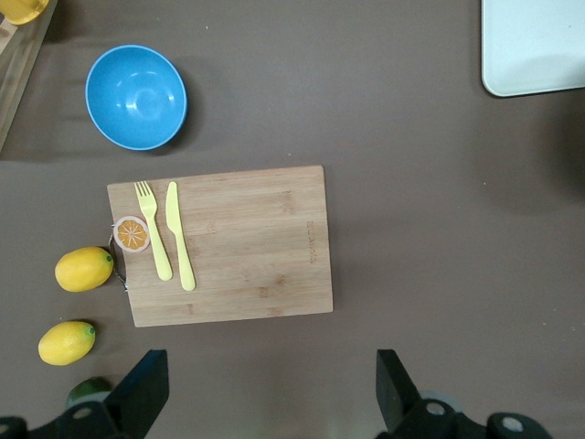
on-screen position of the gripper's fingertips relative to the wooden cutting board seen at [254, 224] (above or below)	Below.
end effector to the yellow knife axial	38.5cm.
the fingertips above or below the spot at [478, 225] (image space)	Below.
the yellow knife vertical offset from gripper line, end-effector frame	Up: 4.1cm.
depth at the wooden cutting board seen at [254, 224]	54.9cm.
